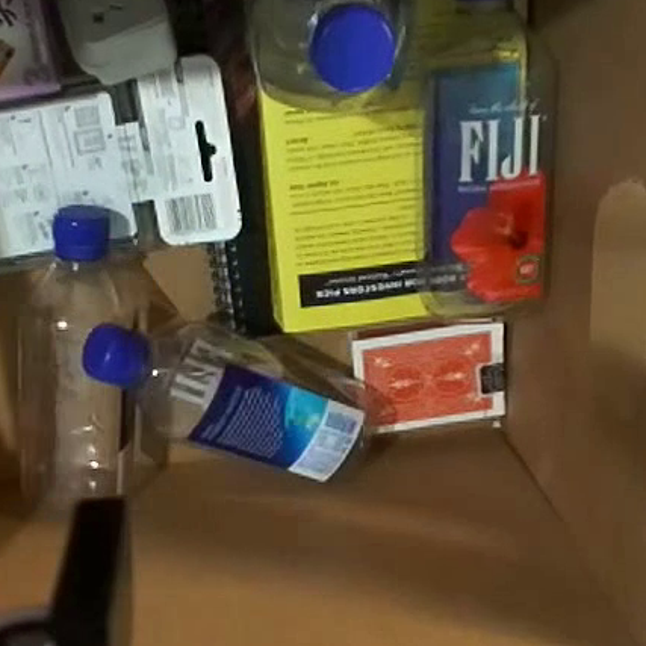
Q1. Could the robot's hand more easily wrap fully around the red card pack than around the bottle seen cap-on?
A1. no

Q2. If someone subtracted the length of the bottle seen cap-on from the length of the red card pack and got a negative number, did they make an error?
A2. yes

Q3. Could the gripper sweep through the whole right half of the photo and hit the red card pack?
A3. yes

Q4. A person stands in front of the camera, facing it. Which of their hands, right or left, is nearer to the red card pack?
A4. left

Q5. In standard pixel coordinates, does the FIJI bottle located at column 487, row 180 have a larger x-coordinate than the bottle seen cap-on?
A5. yes

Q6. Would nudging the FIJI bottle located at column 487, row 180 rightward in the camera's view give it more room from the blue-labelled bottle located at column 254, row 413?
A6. yes

